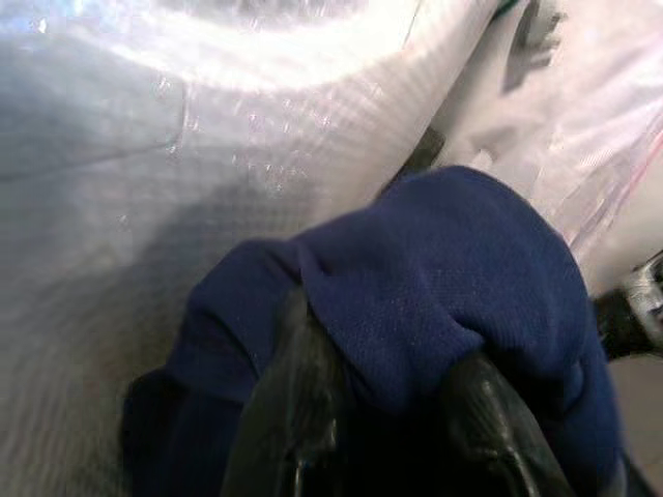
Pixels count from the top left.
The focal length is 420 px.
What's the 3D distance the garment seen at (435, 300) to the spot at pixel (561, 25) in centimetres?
37.3
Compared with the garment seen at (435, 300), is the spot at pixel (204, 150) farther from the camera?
yep
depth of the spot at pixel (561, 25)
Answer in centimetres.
34.3
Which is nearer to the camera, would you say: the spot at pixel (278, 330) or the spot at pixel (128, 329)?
spot at pixel (278, 330)
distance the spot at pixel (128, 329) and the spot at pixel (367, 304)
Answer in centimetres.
12.0
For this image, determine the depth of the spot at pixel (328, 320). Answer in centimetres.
7.2
